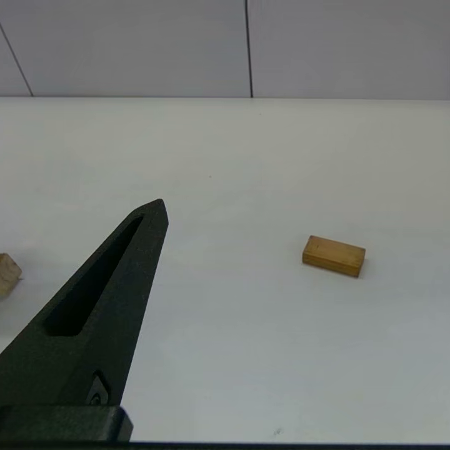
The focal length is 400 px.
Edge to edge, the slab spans 29 millimeters.
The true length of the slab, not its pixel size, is 56 millimeters.
